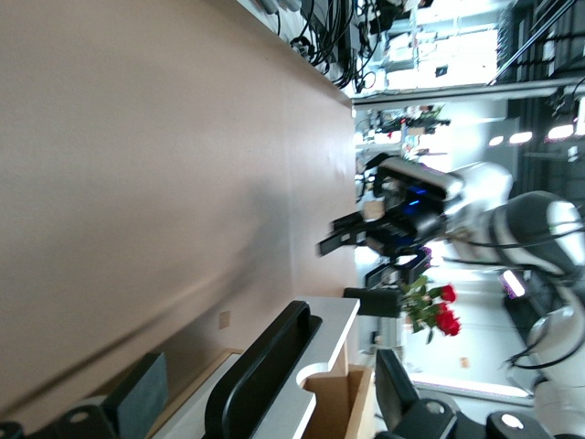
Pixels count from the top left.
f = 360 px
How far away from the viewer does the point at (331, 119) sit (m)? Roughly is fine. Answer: About 1.07 m.
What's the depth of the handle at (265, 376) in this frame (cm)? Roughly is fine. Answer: 28 cm.
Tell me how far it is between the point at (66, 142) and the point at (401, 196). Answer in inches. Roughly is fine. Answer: Around 17 in, point to point.
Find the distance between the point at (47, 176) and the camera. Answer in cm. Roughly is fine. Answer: The depth is 26 cm.
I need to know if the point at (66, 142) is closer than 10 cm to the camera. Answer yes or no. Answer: No
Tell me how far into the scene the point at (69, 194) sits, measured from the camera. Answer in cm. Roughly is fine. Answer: Close to 27 cm.
